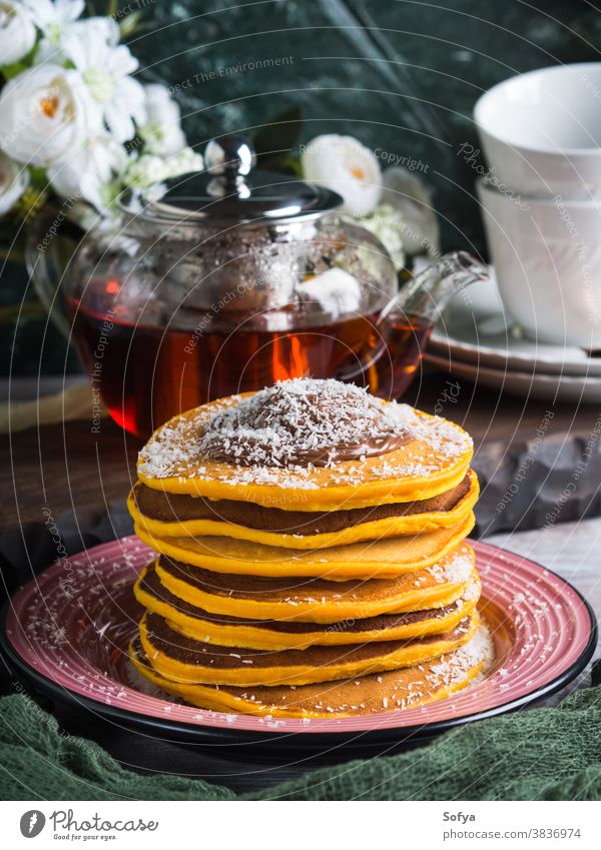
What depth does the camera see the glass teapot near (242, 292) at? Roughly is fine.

68 cm

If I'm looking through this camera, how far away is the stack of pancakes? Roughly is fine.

54 cm

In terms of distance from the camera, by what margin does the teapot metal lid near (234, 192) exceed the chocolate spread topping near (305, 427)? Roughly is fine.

11 cm

